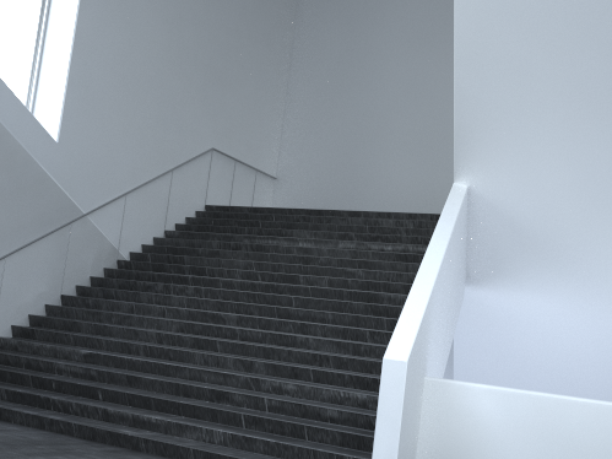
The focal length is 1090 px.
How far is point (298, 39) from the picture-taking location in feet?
79.6

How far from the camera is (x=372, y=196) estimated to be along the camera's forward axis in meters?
22.5

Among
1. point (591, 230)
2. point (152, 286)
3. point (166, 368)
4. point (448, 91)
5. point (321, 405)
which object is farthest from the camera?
point (448, 91)

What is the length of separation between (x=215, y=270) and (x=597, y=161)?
242 inches

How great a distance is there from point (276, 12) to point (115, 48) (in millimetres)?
6741

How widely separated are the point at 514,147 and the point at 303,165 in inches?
391

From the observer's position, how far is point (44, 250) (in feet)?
52.2

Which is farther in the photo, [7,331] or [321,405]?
[7,331]

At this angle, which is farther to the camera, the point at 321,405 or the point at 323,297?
the point at 323,297

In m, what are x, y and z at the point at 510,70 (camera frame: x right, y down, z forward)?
(2.51, -1.94, 13.20)

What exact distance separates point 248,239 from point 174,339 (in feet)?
14.6

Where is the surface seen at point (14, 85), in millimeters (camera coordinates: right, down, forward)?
(-4259, -2107, 15882)

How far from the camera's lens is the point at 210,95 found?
20.6 m

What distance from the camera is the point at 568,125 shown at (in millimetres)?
13220

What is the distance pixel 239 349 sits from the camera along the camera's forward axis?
1339 centimetres

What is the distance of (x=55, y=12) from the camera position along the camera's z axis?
16290 mm

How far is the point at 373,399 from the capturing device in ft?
37.1

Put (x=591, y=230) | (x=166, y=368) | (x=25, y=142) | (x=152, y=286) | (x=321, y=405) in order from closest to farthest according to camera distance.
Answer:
(x=321, y=405)
(x=166, y=368)
(x=591, y=230)
(x=25, y=142)
(x=152, y=286)

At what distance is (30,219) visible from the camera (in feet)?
50.9

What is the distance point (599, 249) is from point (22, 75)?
28.3ft

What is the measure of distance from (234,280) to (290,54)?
31.5ft

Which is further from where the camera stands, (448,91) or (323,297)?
(448,91)

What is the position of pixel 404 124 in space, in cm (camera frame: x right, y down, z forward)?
(202, -216, 2230)
